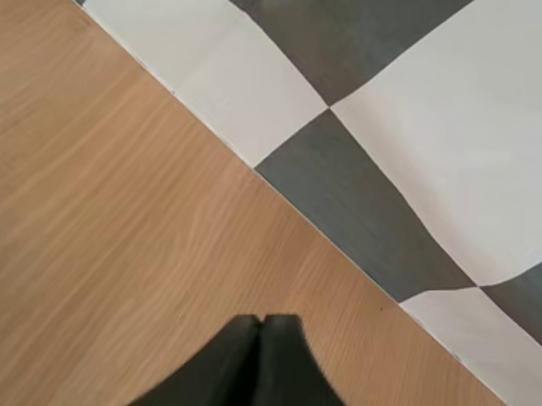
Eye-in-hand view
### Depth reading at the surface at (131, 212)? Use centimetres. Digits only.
35.3

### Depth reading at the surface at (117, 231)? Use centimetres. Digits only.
34.2

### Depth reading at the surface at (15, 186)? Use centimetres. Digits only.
31.8

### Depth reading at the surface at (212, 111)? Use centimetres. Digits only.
41.2

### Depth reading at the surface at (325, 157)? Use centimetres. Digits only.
39.6

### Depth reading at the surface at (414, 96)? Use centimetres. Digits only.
32.0

